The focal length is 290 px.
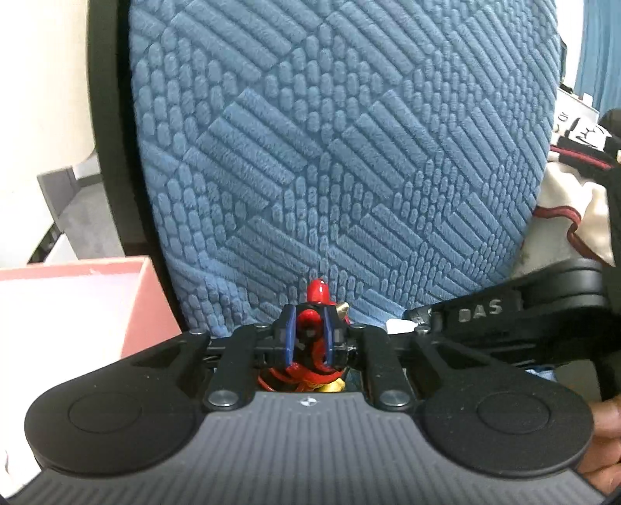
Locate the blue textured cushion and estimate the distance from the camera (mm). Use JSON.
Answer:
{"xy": [330, 136], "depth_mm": 172}

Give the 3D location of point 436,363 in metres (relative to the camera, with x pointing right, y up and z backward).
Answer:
(0.036, -0.034, -0.074)

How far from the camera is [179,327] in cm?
20.8

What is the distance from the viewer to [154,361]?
0.076 m

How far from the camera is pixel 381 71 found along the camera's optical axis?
15.6cm

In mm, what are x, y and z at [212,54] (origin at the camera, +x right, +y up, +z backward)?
(-53, 103, -128)

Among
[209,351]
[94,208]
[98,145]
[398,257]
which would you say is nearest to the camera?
[209,351]

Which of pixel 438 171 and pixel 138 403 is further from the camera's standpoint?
pixel 438 171

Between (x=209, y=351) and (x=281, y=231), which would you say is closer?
(x=209, y=351)

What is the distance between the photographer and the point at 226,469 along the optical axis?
0.039 metres

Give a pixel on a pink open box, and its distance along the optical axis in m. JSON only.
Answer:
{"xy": [78, 303], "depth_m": 0.170}

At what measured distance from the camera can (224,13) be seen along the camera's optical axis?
0.117 metres

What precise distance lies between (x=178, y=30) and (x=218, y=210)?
0.378 ft

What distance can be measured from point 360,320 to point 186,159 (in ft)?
0.665

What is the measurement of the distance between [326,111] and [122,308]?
192 millimetres

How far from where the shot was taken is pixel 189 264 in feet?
0.617

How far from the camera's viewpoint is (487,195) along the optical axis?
0.224 m

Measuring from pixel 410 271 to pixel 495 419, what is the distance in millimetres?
212

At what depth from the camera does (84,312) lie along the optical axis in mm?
175
